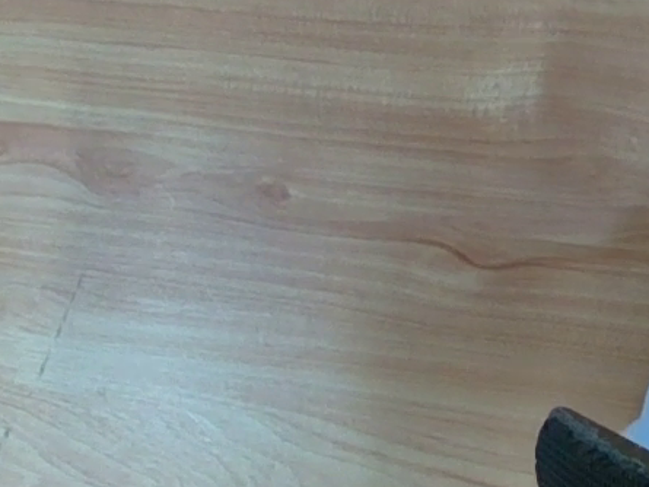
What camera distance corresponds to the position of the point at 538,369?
0.250 meters

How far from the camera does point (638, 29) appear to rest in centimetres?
24.6

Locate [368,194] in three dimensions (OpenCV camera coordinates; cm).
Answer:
(1.1, -1.3, 25.7)

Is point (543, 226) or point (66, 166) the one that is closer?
point (543, 226)

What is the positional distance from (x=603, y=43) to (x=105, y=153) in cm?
13.8

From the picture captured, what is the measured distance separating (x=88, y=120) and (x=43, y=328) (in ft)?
0.206

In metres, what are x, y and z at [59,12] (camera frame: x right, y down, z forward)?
(-0.077, -0.066, 0.272)

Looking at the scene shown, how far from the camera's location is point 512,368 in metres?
0.251

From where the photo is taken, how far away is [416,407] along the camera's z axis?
0.837ft

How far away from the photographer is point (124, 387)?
26.9 centimetres

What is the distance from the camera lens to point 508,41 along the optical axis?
0.252 meters

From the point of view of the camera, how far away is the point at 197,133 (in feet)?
0.871

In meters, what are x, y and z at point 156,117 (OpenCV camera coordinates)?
(-0.048, -0.035, 0.267)

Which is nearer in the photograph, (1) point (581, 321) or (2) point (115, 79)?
(1) point (581, 321)

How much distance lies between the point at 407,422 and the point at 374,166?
2.75 inches

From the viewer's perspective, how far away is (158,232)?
0.268 meters

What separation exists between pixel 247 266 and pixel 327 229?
2.5 centimetres

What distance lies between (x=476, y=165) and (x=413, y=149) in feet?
0.056

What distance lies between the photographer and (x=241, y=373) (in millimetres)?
263

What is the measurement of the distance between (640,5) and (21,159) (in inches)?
6.87
